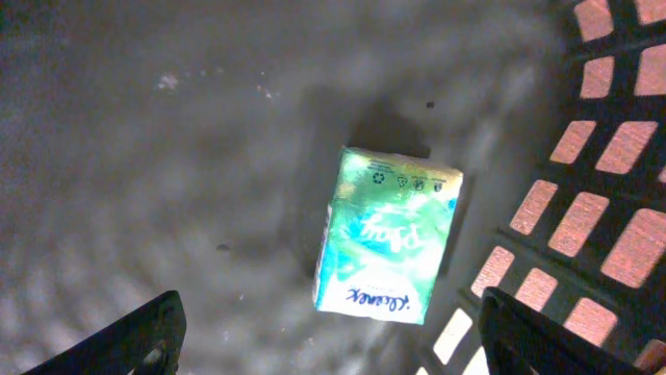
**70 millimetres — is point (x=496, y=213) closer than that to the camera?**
No

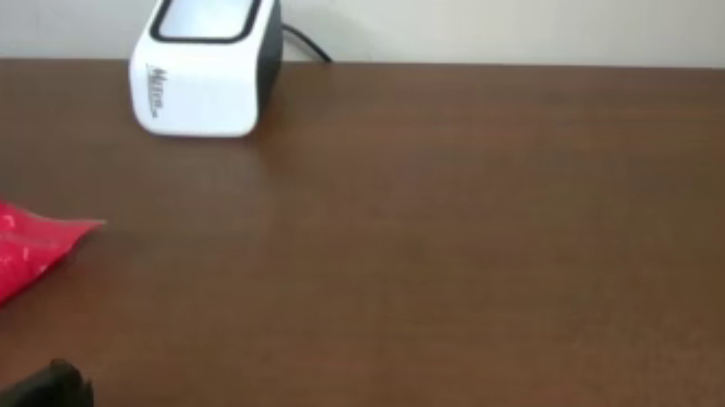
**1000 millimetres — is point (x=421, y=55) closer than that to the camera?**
Yes

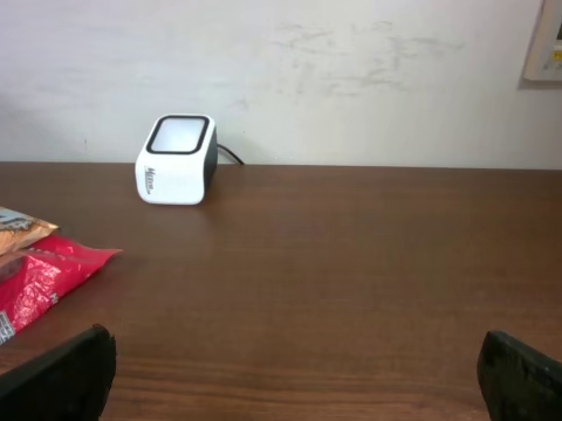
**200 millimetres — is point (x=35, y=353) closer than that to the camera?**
No

